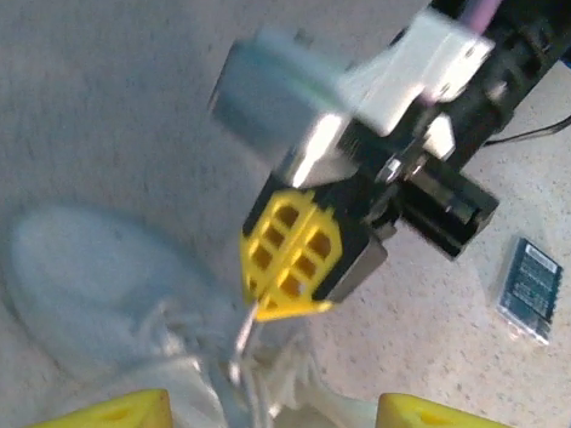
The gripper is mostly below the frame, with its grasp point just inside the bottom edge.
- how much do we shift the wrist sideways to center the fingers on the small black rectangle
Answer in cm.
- Looks like 21 cm right.
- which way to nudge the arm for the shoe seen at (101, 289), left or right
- Left, as far as I can tell.
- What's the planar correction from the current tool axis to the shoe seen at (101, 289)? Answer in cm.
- Move the gripper 9 cm left and 6 cm down.
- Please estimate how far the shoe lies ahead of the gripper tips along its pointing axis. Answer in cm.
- Still 15 cm.
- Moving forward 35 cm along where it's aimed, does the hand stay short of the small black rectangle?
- No
